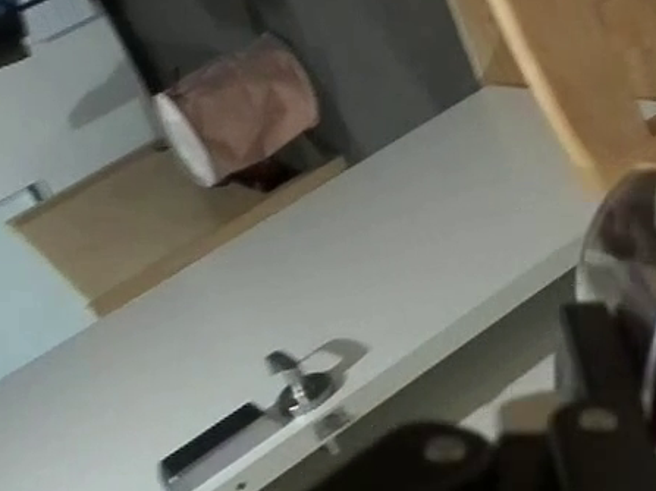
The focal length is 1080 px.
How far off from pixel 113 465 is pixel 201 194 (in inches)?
99.61

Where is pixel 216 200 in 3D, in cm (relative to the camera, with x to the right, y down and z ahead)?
(-40.6, -16.9, 412.8)

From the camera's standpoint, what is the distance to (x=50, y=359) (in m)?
2.300

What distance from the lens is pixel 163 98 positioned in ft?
11.854

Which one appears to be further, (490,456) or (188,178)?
(188,178)

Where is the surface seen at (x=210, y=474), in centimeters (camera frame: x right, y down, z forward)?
(-16.4, 32.8, 156.6)

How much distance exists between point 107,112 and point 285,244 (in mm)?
2875

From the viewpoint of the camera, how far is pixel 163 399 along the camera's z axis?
6.161 ft

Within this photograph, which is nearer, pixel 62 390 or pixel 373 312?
pixel 373 312

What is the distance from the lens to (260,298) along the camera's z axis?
2066 mm

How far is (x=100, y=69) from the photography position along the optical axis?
491.4 cm

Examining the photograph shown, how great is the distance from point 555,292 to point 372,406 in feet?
1.218

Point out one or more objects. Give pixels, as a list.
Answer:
- raised cup [628,230]

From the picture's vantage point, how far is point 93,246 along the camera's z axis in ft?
13.712

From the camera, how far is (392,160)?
245.5 centimetres

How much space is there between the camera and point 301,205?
2.458m

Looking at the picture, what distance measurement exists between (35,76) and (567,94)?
14.221 feet
